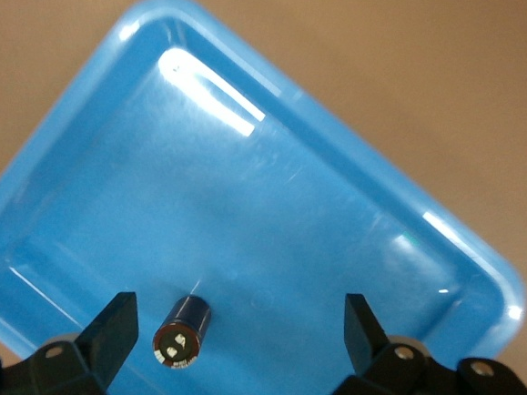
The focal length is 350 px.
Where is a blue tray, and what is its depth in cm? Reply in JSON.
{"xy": [184, 171], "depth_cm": 26.3}
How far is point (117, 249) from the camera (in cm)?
26.8
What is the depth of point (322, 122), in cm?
23.0
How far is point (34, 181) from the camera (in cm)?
24.6
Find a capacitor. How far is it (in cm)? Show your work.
Position in the image: (178, 339)
Edges: (166, 365), (200, 297)
Size in pixels = sqrt((200 - 166)**2 + (365 - 297)**2) = 76 px
Actual size ~ 5.3 cm
Distance from the camera = focal length * actual size / size in pixels = 350 * 5.3 / 76 = 24.4 cm
